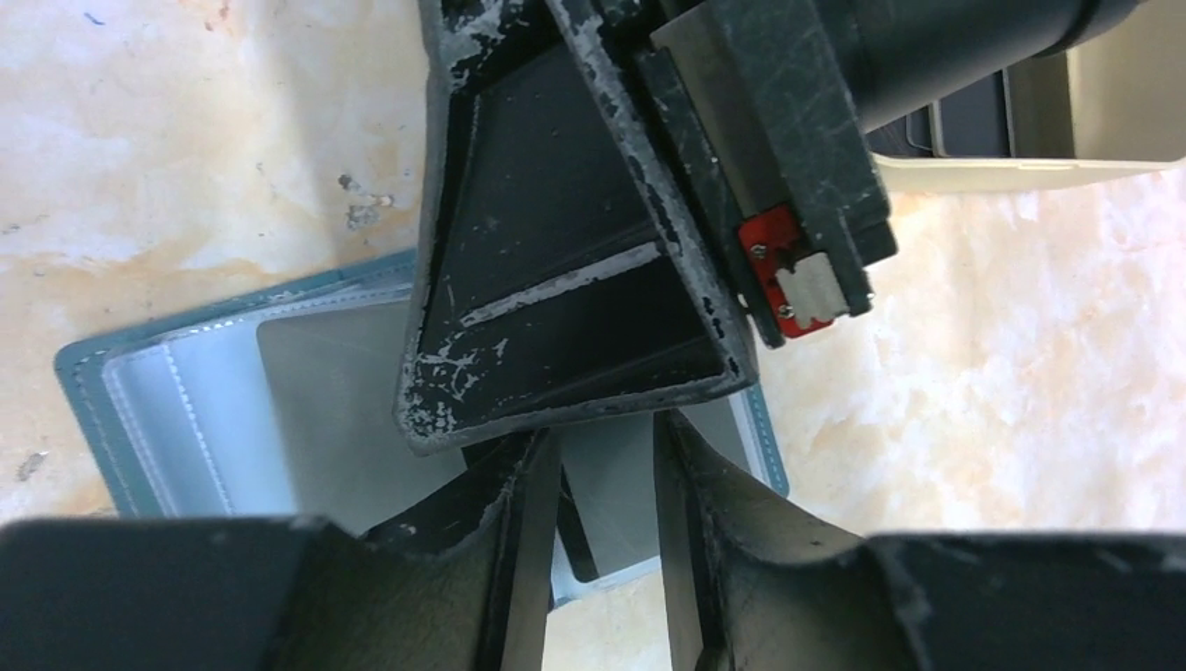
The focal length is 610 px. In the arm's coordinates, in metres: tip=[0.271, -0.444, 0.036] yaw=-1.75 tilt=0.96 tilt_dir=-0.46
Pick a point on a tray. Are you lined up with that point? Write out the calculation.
Tray: at (1007, 171)
Where the gripper would land if lowered vertically: (575, 407)
Offset right in the image ≈ 0.118 m
Offset up in the image ≈ 0.068 m
Image right, in the arm's axes = (cos(yaw), sin(yaw)) = (cos(-1.75), sin(-1.75)) = (-0.178, -0.984)
Image up, in the arm's axes = (-sin(yaw), cos(yaw)) = (0.984, -0.178)
Move = offset right · image right + offset up · image up = 0.118 · (-0.178, -0.984) + 0.068 · (0.984, -0.178) = (0.046, -0.128) m
New position = tip + move = (0.271, -0.444) + (0.046, -0.128) = (0.317, -0.572) m
Distance to move = √(0.046² + (-0.128)²) = 0.136 m
Lined up (within 0.02 m)? 0.136 ≥ 0.02, so no
